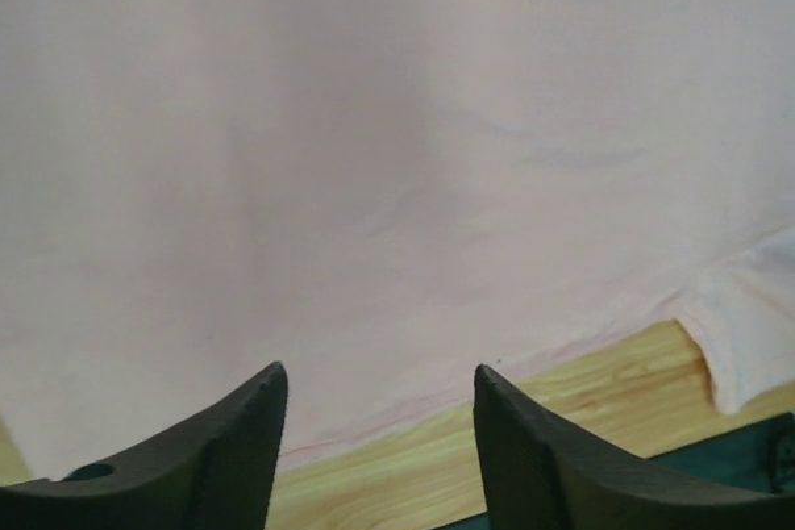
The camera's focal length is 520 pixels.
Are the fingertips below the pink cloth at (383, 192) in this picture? Yes.
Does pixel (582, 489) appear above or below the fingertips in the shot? Pixel (582, 489) appears below the fingertips in the shot.
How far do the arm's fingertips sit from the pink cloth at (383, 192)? I'd put it at 6.4 inches.
